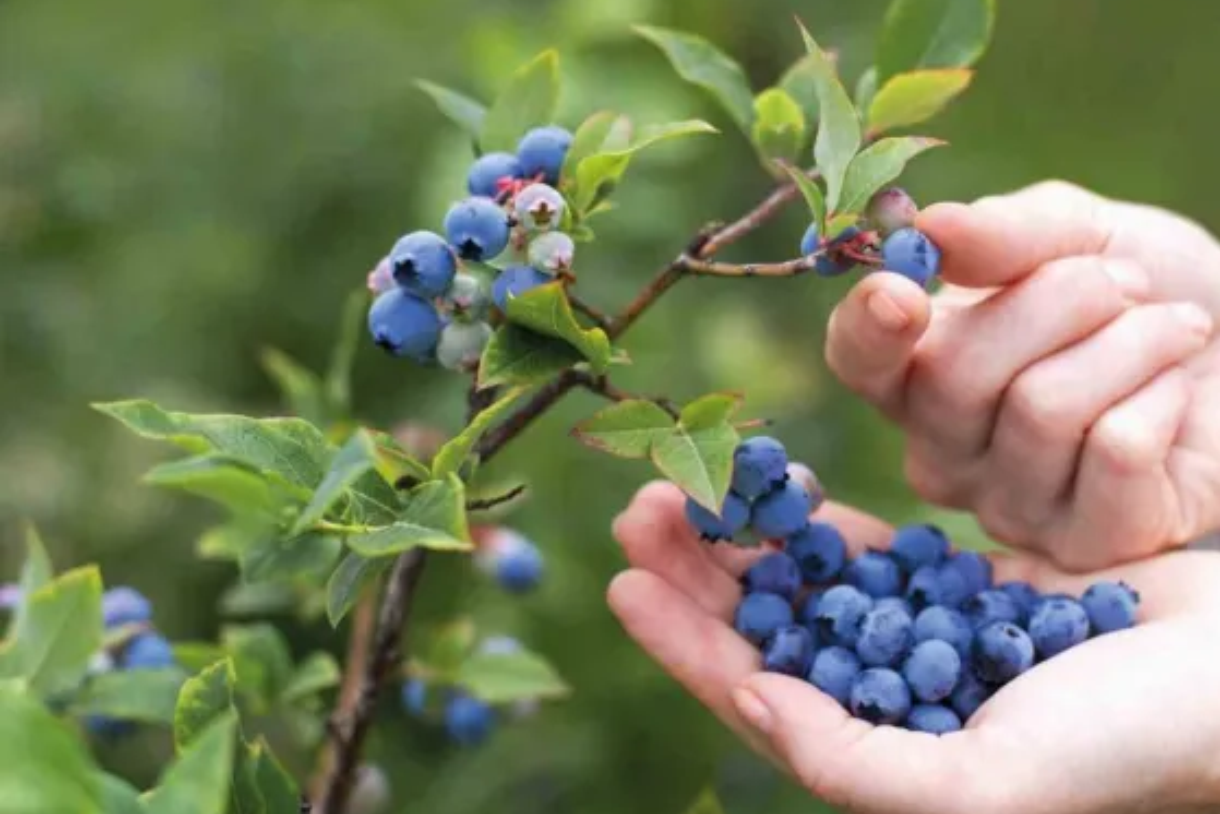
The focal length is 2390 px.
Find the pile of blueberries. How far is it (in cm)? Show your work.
Location: (889, 603)
Endpoints: (688, 516), (1120, 629)
Span in the image = √((1120 − 688)² + (629 − 516)²) = 447 px
Real span ≈ 11.5 cm
Depth = focal length × real span ÷ span in the image = 2390 × 11.5 ÷ 447 = 61.5 cm
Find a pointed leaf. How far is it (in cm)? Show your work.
Location: (832, 125)
Endpoints: (802, 25), (834, 204)
Span in the image = √((834 − 802)² + (204 − 25)²) = 182 px
Real span ≈ 4.1 cm
Depth = focal length × real span ÷ span in the image = 2390 × 4.1 ÷ 182 = 53.8 cm
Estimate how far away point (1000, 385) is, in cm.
65.9
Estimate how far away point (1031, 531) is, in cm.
69.3
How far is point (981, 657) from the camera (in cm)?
61.0
